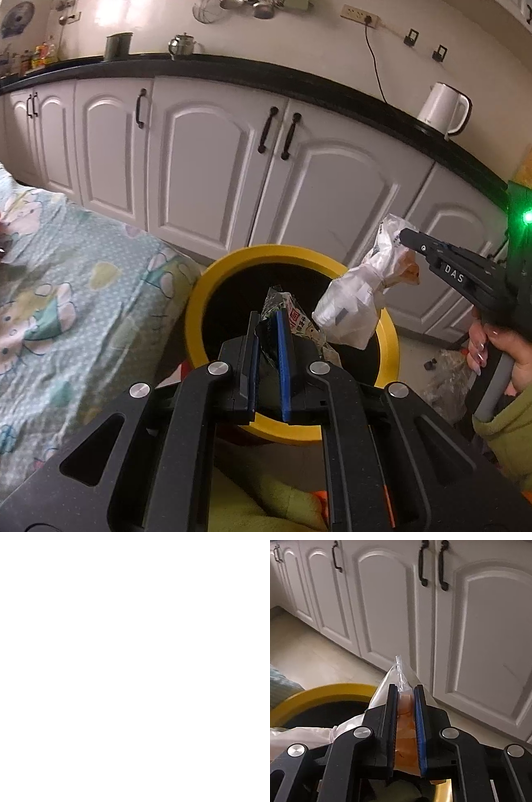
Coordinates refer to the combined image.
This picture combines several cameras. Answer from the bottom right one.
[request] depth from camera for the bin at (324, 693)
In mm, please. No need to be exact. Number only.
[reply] 304
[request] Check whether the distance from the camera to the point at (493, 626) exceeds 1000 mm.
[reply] No.
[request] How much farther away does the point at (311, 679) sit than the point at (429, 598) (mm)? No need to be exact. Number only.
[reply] 525
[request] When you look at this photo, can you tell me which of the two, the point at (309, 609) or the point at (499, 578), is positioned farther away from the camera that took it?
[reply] point at (309, 609)
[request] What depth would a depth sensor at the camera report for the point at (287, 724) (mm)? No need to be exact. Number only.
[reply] 282
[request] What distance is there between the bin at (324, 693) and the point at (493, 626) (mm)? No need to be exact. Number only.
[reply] 397
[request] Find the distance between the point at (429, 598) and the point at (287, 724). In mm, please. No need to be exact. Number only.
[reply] 457
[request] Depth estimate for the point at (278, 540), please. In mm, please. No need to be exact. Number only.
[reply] 979
